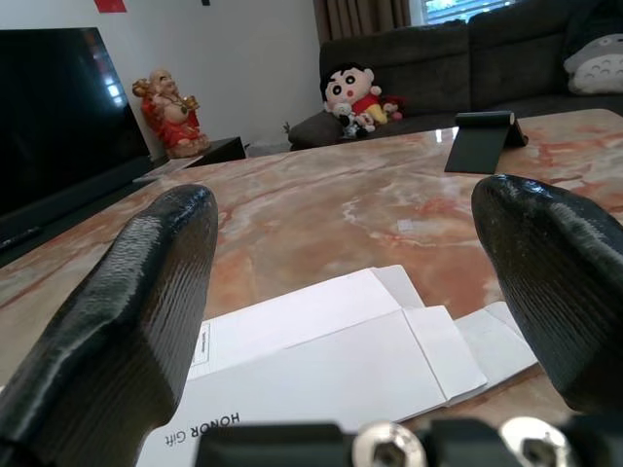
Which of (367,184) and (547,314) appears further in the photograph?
(367,184)

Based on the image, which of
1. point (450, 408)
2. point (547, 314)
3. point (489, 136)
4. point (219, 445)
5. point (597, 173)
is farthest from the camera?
point (489, 136)

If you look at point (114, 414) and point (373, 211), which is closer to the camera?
point (114, 414)

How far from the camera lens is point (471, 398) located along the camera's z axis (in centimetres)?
21.7

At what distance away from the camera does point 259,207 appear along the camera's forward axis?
0.573 m

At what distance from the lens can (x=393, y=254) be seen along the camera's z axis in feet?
1.211

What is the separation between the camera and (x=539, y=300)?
0.075m

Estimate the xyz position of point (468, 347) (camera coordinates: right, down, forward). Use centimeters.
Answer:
(10.0, 7.3, 23.9)

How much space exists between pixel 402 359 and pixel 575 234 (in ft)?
0.623

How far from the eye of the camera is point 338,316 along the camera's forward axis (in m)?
0.270

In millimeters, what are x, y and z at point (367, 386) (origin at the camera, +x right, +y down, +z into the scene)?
(37, 92, 229)

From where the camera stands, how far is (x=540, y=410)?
0.660 feet

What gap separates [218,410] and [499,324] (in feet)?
0.607

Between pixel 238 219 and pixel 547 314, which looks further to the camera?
pixel 238 219

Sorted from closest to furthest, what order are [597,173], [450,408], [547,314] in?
[547,314] → [450,408] → [597,173]

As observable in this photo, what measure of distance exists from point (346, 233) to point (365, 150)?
0.333m

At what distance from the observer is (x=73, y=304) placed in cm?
5.9

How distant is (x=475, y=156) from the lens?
50.8 cm

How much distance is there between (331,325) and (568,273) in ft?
0.686

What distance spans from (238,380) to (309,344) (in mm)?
49

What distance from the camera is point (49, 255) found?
24.18 inches

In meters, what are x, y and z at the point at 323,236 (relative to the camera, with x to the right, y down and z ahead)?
(0.021, 0.009, 0.436)

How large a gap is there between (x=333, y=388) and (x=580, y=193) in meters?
0.333
